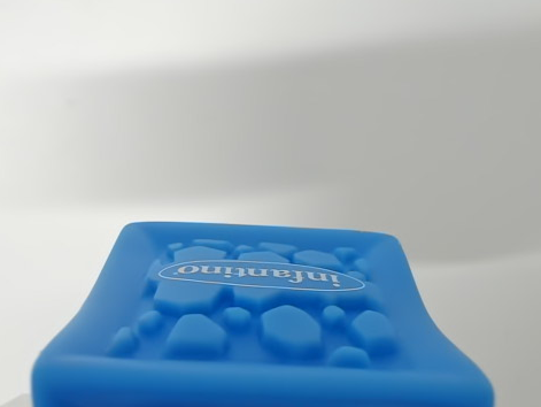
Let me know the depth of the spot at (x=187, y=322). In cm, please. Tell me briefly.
The spot at (x=187, y=322) appears at a camera distance of 7.8 centimetres.
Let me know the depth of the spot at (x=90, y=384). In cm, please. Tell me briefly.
The spot at (x=90, y=384) appears at a camera distance of 7.0 centimetres.
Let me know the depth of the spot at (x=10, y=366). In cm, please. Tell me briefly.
The spot at (x=10, y=366) appears at a camera distance of 21.3 centimetres.
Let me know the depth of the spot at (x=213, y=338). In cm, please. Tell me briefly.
The spot at (x=213, y=338) appears at a camera distance of 7.5 centimetres.
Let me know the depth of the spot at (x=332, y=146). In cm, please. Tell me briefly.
The spot at (x=332, y=146) appears at a camera distance of 19.1 centimetres.
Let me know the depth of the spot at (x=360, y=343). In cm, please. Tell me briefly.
The spot at (x=360, y=343) appears at a camera distance of 7.9 centimetres.
